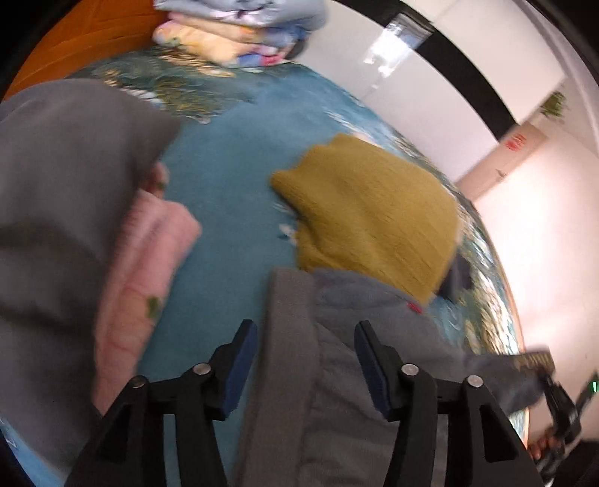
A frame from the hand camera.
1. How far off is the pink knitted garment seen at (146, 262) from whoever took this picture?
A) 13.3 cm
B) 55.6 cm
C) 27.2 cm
A
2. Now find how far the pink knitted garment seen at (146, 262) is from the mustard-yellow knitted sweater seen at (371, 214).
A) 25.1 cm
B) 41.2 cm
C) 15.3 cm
A
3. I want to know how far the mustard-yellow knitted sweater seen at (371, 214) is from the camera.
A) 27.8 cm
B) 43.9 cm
A
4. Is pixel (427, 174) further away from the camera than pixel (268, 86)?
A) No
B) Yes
A
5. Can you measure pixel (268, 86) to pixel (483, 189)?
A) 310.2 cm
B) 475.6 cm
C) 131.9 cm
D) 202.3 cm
A
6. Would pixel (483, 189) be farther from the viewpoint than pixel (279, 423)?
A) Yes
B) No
A
